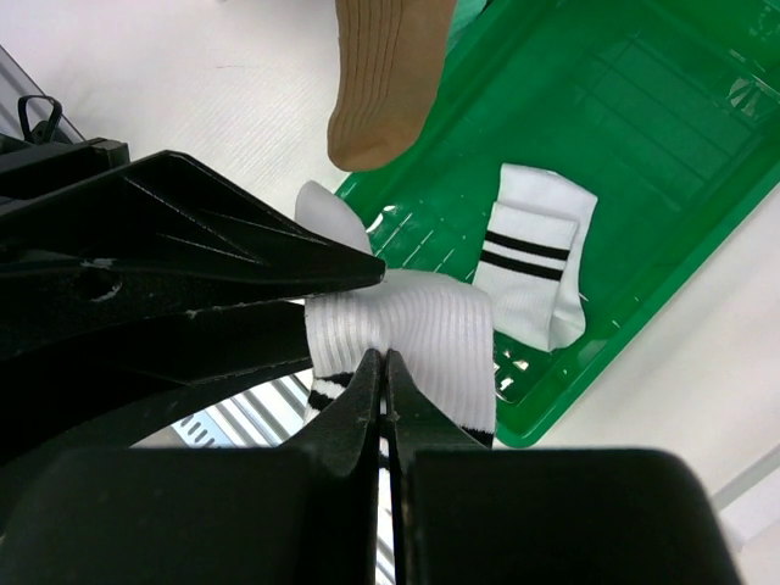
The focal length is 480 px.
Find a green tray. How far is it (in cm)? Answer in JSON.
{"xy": [646, 100], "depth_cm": 40.0}
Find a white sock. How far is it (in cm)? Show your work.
Position in the image: (540, 219)
Edges: (520, 341), (561, 177)
Apparent size = sqrt((561 - 520)^2 + (341 - 177)^2) = 169 px
Physical size: about 14.1 cm
Depth = focal length * physical size / apparent size = 480 * 14.1 / 169 = 40.0 cm
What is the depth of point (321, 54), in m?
0.448
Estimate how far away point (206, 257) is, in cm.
12.9
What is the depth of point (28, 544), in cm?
3.0
